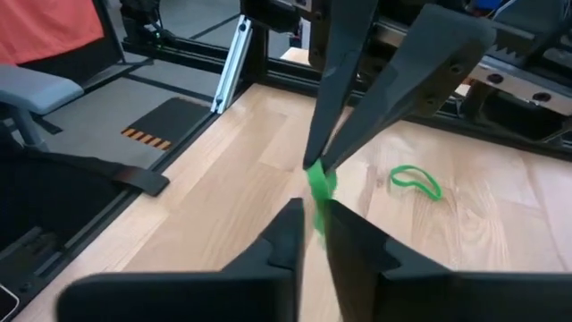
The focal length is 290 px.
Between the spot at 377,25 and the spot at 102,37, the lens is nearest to the spot at 377,25.
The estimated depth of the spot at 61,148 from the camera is 1489 mm.
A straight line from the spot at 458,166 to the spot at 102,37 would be 2331 mm long.
